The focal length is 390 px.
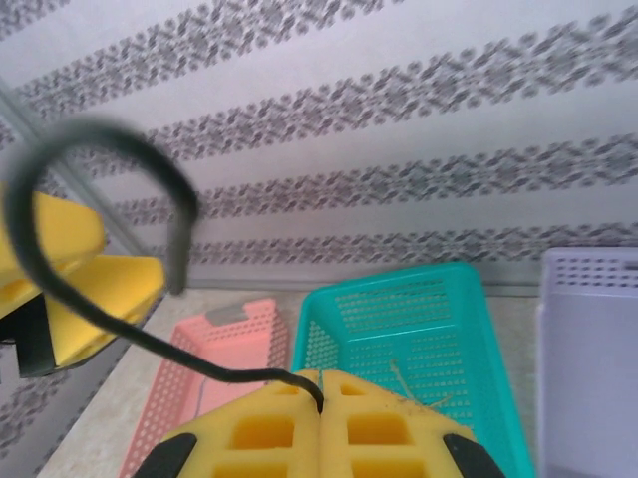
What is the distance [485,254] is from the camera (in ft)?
2.046

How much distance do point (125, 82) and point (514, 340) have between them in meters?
0.709

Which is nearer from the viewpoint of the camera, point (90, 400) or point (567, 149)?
point (567, 149)

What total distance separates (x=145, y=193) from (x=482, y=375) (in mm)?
698

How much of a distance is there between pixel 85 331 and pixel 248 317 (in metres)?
0.532

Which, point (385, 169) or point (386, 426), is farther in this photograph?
point (385, 169)

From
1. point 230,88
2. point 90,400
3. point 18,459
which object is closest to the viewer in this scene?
point 230,88

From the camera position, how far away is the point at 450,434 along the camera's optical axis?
0.064 metres

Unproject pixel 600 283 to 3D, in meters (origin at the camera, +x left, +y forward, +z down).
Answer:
(-0.392, 0.540, 0.056)

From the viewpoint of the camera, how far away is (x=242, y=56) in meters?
0.518

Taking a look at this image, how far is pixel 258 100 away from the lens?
22.02 inches

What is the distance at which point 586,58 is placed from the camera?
0.396m

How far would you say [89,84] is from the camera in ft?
2.100

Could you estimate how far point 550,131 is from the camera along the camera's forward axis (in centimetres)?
45.9

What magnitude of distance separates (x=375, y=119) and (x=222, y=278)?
0.574m

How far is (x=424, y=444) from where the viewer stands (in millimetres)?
61

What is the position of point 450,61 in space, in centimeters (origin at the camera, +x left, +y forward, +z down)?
(-14.8, 44.1, -20.6)

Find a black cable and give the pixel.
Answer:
(120, 329)
